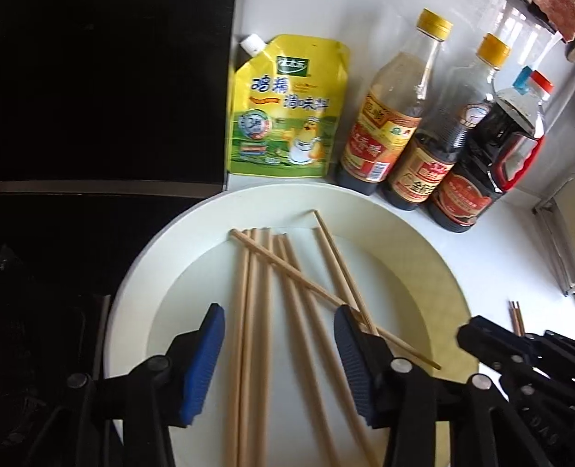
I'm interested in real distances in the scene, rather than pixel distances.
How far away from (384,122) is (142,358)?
0.310 meters

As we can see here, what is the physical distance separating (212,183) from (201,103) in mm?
105

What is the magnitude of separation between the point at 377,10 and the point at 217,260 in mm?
306

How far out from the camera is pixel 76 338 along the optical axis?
0.651 feet

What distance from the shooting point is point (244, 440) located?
0.558 ft

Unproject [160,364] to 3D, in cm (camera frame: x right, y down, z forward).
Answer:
(-3.7, 3.9, 7.1)

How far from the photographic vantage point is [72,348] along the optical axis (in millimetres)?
192

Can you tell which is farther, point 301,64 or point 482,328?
point 301,64

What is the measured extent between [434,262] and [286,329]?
0.488 ft

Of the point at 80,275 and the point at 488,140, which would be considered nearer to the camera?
the point at 80,275

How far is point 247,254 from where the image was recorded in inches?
10.06

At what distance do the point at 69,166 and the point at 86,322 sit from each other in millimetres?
192

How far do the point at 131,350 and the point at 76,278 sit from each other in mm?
128

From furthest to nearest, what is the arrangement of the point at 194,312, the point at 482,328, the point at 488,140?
1. the point at 488,140
2. the point at 194,312
3. the point at 482,328

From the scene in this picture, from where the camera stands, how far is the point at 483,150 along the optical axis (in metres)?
0.274

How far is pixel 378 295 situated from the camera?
26.4 centimetres

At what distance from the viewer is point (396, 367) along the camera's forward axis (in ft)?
0.237

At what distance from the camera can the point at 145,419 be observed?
49 millimetres

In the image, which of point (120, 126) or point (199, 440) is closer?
point (199, 440)

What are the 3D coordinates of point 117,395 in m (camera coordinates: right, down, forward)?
(-0.049, 0.047, 0.061)

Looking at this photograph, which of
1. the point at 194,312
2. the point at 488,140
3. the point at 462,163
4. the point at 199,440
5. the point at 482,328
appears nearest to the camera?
the point at 482,328

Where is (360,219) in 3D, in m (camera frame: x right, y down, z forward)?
(0.070, -0.014, 0.266)

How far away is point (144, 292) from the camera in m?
0.190
